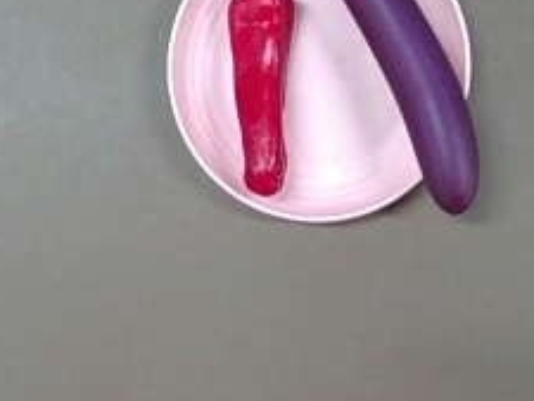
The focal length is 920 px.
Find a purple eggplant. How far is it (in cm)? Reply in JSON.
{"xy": [390, 20], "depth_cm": 56.2}
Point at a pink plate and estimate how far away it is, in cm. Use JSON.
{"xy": [354, 167], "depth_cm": 62.7}
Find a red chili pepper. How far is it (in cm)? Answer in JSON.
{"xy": [259, 8], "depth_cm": 58.8}
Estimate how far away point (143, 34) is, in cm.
62.7
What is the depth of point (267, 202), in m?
0.62
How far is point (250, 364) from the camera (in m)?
0.66
